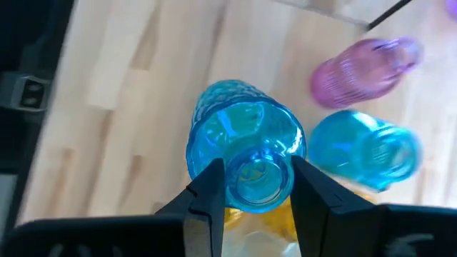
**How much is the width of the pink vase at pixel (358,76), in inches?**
2.3 inches

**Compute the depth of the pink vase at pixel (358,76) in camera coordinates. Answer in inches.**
9.0 inches

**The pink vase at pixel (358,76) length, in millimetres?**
125 millimetres

